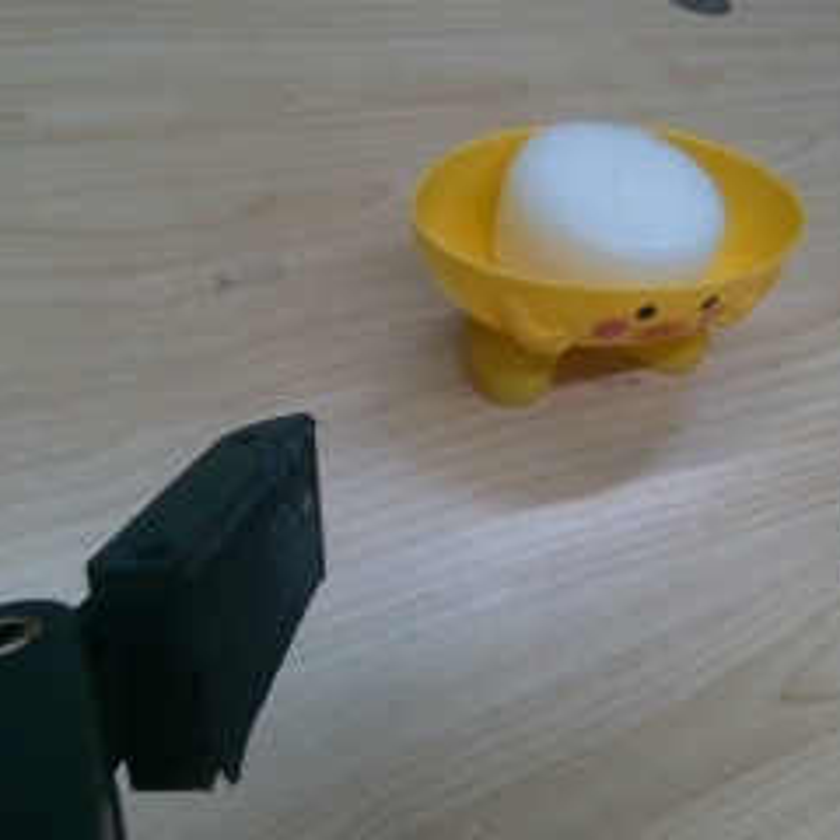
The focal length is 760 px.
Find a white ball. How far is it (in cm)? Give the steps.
Location: (610, 218)
Endpoints: (502, 203), (722, 203)
Apparent size = 722 - 502 = 220 px
Physical size ≈ 6.3 cm
Depth = focal length * physical size / apparent size = 760 * 6.3 / 220 = 21.8 cm
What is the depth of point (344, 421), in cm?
22.3
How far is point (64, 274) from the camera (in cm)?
23.4
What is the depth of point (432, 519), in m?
0.209
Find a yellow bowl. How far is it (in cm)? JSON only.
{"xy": [537, 316], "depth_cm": 20.2}
